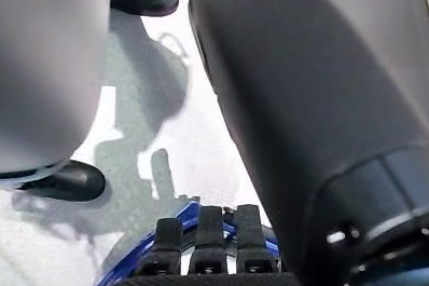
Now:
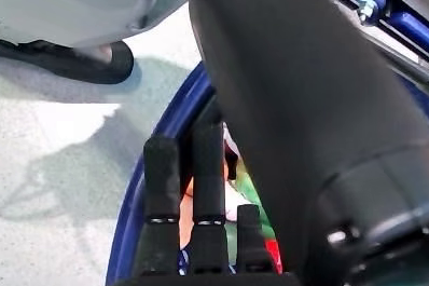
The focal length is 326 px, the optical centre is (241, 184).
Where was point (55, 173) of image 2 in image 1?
[34, 271]
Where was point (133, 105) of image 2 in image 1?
[103, 216]
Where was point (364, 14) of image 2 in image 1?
hidden
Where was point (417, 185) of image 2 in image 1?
on the gripper
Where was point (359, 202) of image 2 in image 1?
on the gripper
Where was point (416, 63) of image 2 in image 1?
hidden
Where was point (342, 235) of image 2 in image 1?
on the gripper
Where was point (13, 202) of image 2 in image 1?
out of view
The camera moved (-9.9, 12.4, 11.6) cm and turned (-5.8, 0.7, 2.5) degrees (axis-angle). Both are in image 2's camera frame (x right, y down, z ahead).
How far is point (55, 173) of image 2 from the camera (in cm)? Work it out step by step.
Same point in image 1: (34, 271)
Lens distortion: small
Without the rotation = (34, 271) rotated by (5.8, -0.7, -2.5) degrees = (36, 246)
Disparity in y = 246 - 173 = 73 px
Pixels from centre = 246 - 184 = 62 px
Depth = (focal length · move down - pixels from centre · move ahead) / disparity = (326 · 12.4 - 62 · 11.6) / 73 = (4042.4 - 719.2) / 73 = 3323.2 / 73 = 45.5 cm
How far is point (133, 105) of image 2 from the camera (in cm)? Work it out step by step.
Same point in image 1: (103, 216)
Lens distortion: small
Without the rotation = (103, 216) rotated by (5.8, -0.7, -2.5) degrees = (100, 189)
Disparity in y = 189 - 105 = 84 px
Pixels from centre = 189 - 184 = 5 px
Depth = (focal length · move down - pixels from centre · move ahead) / disparity = (326 · 12.4 - 5 · 11.6) / 84 = (4042.4 - 58) / 84 = 3984.4 / 84 = 47.4 cm
